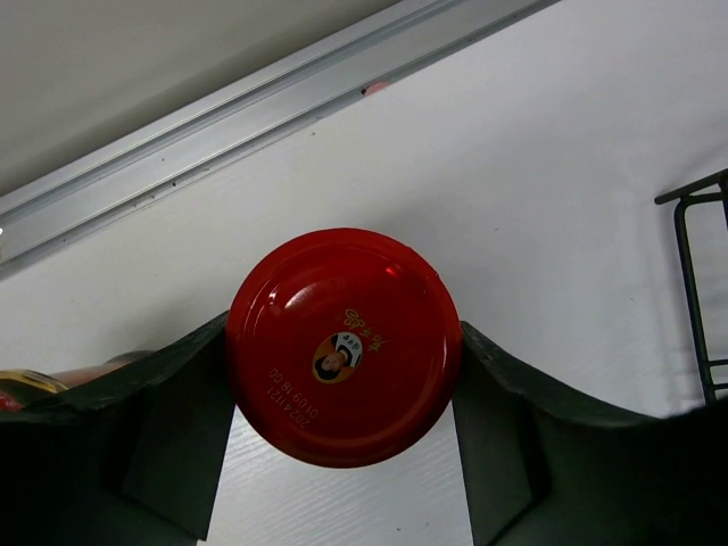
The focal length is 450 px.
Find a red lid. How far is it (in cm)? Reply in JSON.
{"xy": [342, 334], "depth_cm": 12.3}
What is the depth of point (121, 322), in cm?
26.1
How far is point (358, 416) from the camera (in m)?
0.121
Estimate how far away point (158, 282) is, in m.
0.262
